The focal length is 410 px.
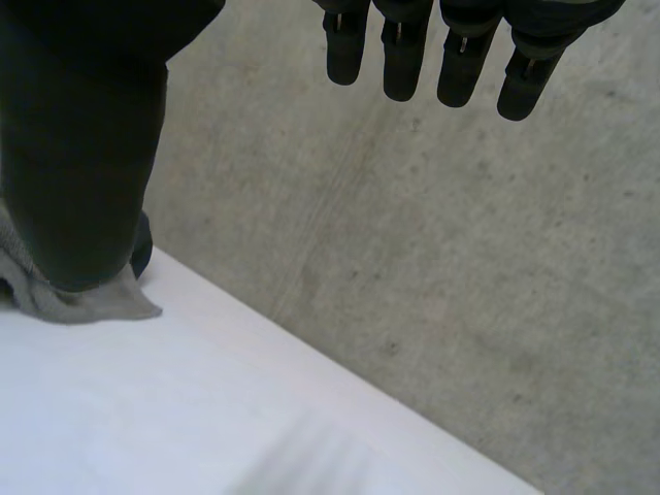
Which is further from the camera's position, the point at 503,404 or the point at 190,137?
the point at 190,137

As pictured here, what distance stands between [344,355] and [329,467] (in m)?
0.280

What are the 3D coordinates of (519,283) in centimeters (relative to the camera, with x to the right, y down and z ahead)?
(29.3, 5.9, 61.5)

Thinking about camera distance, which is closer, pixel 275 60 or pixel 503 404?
pixel 503 404

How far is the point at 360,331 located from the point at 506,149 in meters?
0.375

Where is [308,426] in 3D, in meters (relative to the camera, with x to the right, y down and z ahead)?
(-0.021, 0.218, 0.485)

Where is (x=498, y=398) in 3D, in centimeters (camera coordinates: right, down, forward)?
(26.7, 23.9, 62.5)

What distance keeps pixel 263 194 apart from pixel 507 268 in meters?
0.436

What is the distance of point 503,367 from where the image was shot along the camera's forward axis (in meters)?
0.623

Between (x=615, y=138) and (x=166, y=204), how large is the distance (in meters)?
0.783

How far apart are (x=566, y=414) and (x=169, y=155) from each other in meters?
0.832

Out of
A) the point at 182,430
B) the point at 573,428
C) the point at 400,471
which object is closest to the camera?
the point at 182,430

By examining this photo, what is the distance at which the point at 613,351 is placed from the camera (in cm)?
57.5

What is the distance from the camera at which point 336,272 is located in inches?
27.95

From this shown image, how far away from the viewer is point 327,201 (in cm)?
71.5

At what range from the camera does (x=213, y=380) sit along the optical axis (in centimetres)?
48.4

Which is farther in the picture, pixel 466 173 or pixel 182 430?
pixel 466 173

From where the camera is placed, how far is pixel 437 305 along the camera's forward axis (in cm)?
65.5

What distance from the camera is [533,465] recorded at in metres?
0.609

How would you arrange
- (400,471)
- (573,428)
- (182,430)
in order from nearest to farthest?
(182,430) < (400,471) < (573,428)

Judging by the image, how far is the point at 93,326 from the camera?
0.472 meters

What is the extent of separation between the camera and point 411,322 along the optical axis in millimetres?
668

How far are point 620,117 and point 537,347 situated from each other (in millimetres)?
352
